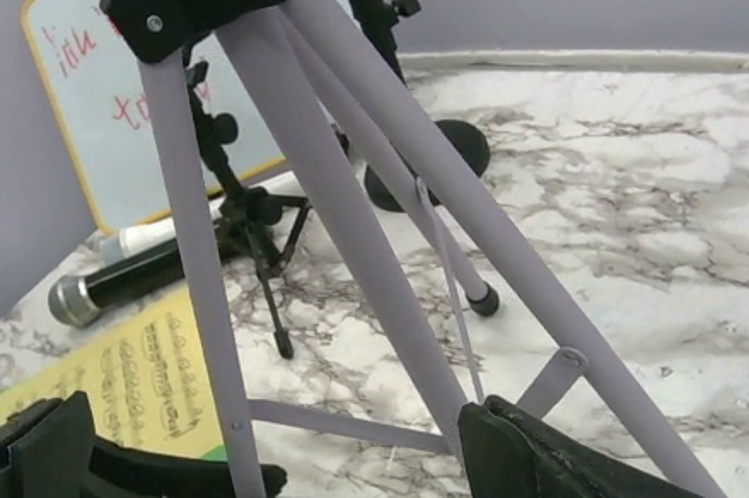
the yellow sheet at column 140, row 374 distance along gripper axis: 26 cm.
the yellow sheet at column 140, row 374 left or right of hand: Left.
